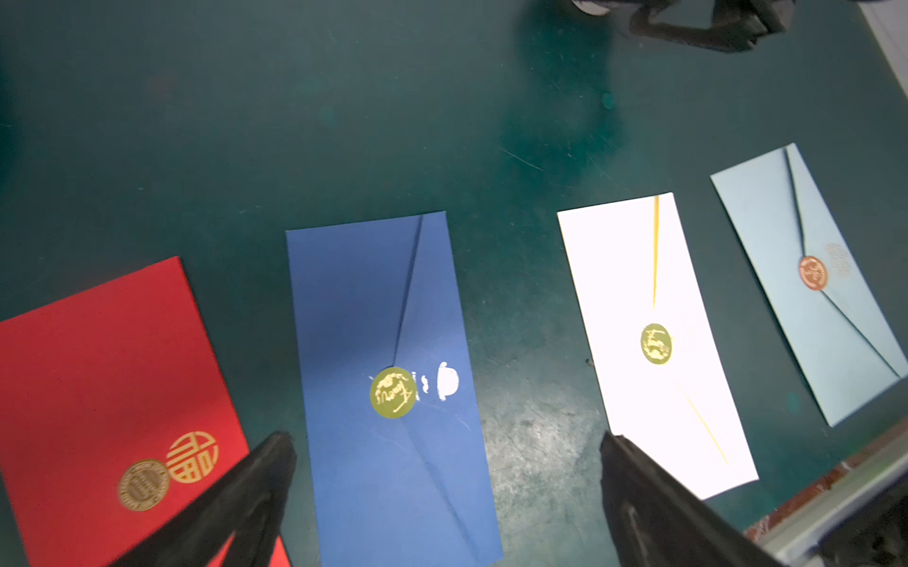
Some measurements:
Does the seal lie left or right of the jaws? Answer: left
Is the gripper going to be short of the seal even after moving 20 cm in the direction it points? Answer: no
